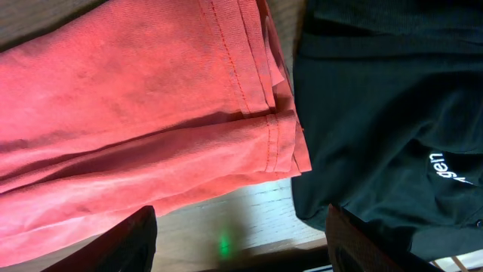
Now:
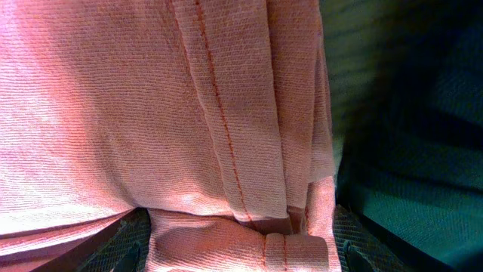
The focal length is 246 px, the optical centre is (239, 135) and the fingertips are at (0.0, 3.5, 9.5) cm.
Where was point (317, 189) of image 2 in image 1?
[278, 89]
